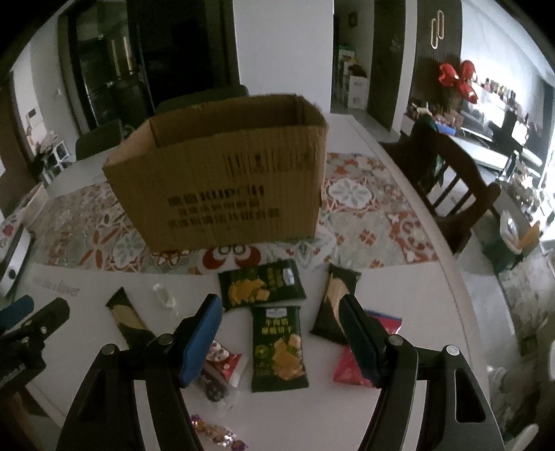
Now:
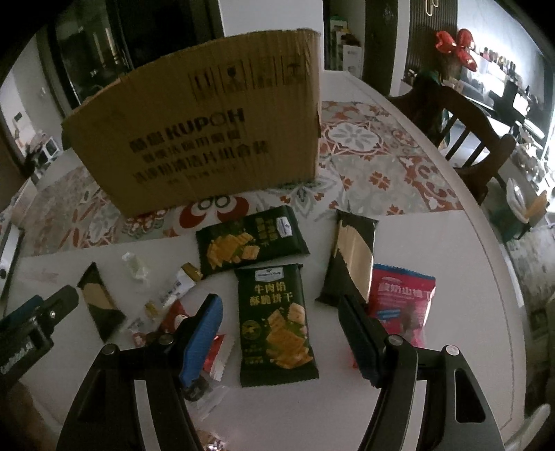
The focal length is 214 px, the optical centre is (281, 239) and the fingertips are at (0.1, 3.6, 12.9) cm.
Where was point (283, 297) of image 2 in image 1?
[285, 329]
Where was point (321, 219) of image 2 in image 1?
[316, 270]
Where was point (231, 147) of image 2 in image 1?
[251, 211]
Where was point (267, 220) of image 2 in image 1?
[276, 270]
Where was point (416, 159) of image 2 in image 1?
[402, 215]
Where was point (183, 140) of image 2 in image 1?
[213, 203]
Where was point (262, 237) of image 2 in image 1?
[271, 283]
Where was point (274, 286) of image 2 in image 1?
[279, 321]
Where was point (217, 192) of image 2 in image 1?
[235, 241]
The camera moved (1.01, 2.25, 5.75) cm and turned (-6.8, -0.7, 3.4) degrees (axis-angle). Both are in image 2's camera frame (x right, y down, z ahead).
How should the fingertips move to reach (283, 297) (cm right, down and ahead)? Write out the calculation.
Same point in image 1: (285, 329)
Lens distortion: small
Without the rotation = (285, 329) rotated by (6.8, 0.7, -3.4) degrees = (292, 300)
Disparity in x = 292 - 283 = 9 px, too small to triangulate
Depth by eye ≈ 14.1 cm
Right of the camera ≈ 0.1 cm
Down from the camera ≈ 4.0 cm
From the fingertips = (right, down, depth) - fingertips = (0.1, 4.0, 14.1) - (0.1, 3.6, 12.9) = (0.0, 0.4, 1.2) cm
Is that point where the fingertips would close? maybe
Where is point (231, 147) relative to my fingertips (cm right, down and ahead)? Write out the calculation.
Same point in image 1: (251, 211)
Lens distortion: too large to triangulate
Depth by eye ≈ 16.2 cm
Right of the camera ≈ -4.1 cm
Down from the camera ≈ -7.6 cm
From the fingertips = (right, down, depth) - fingertips = (-4.1, -7.6, 16.2) - (0.1, 3.6, 12.9) = (-4.2, -11.2, 3.3) cm
Is that point where the fingertips would close? no
